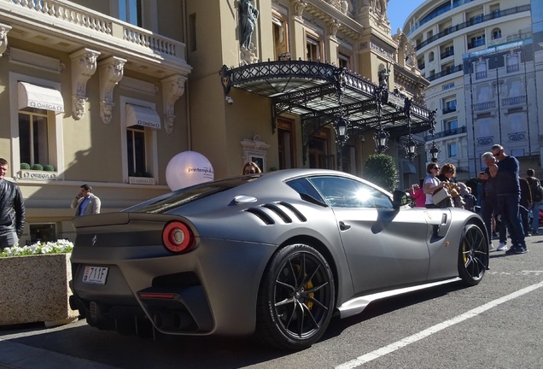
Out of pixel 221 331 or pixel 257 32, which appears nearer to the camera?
pixel 221 331

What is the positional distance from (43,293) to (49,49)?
368 inches

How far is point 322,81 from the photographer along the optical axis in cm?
1577

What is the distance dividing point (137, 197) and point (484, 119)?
171 feet

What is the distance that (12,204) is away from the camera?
6.29 m

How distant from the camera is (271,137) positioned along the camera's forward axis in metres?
17.5

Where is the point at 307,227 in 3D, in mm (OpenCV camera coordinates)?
(274, 326, 3791)

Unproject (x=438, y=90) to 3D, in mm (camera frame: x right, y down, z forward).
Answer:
(23307, -13054, 70000)

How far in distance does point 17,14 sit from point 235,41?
6770 mm

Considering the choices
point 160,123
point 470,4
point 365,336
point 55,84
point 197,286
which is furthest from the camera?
point 470,4

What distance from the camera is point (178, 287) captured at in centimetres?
320

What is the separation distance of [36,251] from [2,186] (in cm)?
154

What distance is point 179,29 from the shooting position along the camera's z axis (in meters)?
16.3

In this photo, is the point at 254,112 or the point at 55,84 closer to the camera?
the point at 55,84

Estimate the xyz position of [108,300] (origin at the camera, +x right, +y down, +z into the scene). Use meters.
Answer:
(-1.15, 0.81, 3.51)

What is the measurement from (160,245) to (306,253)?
1.08 m

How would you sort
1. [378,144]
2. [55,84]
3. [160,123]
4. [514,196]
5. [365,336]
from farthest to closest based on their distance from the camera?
[378,144] > [160,123] > [55,84] > [514,196] > [365,336]

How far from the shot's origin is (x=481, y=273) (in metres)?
5.88

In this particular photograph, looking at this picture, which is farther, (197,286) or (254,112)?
(254,112)

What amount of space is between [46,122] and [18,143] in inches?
42.9

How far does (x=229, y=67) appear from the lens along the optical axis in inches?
617

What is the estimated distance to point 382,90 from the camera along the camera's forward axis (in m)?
18.5

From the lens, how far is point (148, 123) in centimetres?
1429
